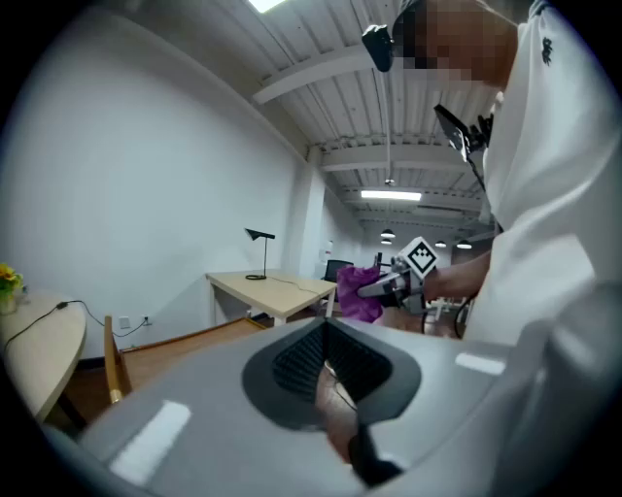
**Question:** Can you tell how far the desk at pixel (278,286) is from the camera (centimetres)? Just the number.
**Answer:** 121

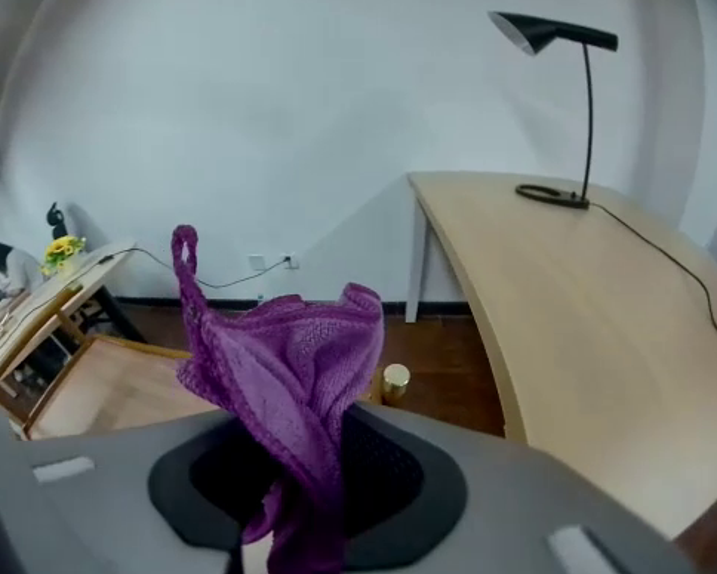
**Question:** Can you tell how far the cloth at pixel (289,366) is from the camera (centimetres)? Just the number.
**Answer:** 9

